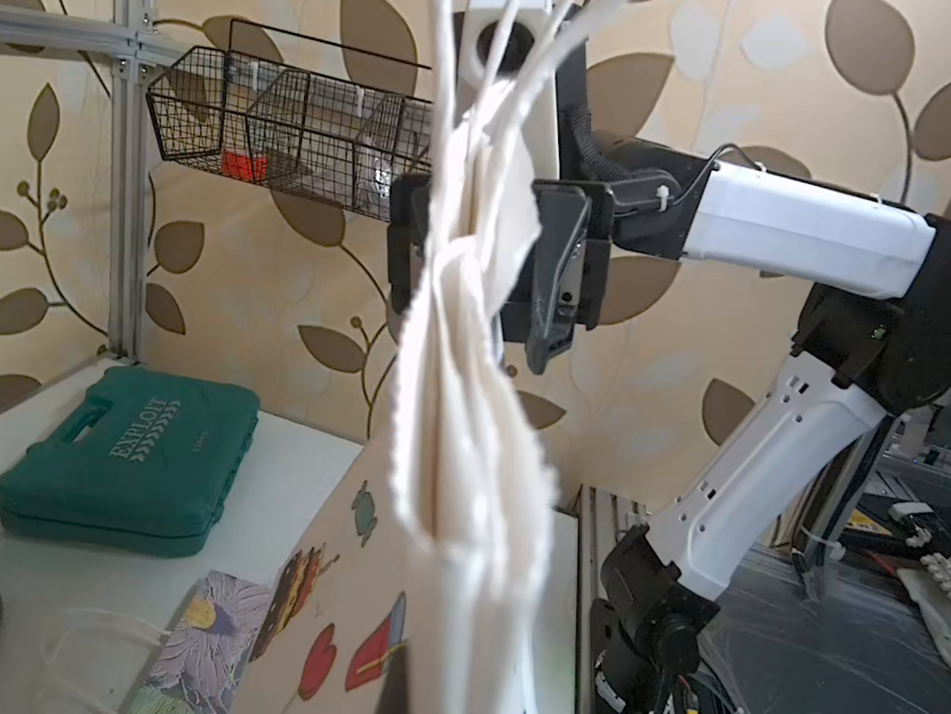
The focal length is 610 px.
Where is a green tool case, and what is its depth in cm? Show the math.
Pixel: (125, 482)
Endpoints: (38, 442), (232, 480)
Span in the image = √((232 − 38)² + (480 − 442)²) = 198 px
Actual span ≈ 19.2 cm
Distance from the camera = focal length × actual span / span in the image = 610 × 19.2 / 198 = 59.2 cm
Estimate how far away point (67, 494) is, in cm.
56.3
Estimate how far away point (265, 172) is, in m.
0.71
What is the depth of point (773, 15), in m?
0.65
